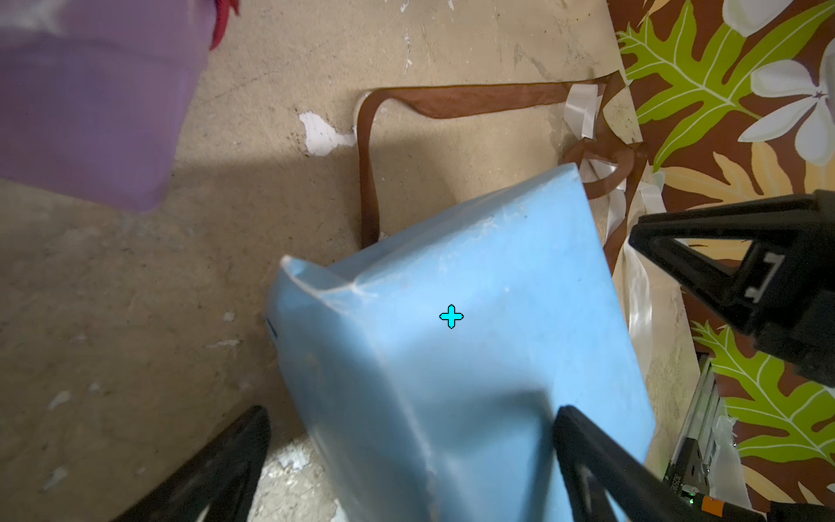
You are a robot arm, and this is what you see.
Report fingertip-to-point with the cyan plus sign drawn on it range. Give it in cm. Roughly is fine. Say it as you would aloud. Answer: Four centimetres.
